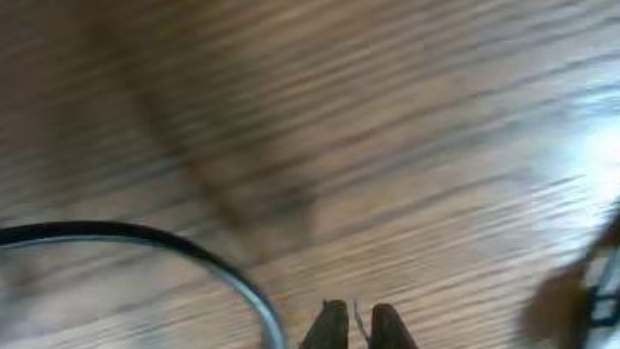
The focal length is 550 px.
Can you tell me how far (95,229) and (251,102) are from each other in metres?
0.044

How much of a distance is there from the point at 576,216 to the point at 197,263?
80 mm

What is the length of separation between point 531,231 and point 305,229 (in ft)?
0.154

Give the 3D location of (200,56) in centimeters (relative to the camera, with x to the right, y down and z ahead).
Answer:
(-2.0, -2.2, 10.2)

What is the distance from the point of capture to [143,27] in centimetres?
10.0

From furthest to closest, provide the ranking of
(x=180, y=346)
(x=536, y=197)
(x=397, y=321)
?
(x=180, y=346)
(x=536, y=197)
(x=397, y=321)

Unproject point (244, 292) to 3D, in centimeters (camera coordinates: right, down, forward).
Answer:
(-1.4, 2.5, 12.5)

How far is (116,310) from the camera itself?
13.0 centimetres

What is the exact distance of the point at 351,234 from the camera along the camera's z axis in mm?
116

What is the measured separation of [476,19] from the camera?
0.308 feet

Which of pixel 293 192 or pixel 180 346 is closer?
pixel 293 192

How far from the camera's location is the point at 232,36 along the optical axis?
0.099 meters

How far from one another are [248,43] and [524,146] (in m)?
0.056

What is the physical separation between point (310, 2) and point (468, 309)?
0.075 m

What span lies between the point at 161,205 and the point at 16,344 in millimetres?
53

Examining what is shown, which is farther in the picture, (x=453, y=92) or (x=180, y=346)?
(x=180, y=346)

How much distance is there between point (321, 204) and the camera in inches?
4.46

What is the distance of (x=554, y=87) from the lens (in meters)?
0.098

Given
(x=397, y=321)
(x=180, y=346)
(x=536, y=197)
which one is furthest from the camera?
(x=180, y=346)

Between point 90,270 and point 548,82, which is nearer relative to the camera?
point 548,82

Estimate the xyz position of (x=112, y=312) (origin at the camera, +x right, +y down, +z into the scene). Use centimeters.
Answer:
(-4.3, 3.0, 13.0)

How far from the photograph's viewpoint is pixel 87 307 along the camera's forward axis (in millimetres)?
130

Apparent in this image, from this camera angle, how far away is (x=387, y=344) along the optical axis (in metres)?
0.076
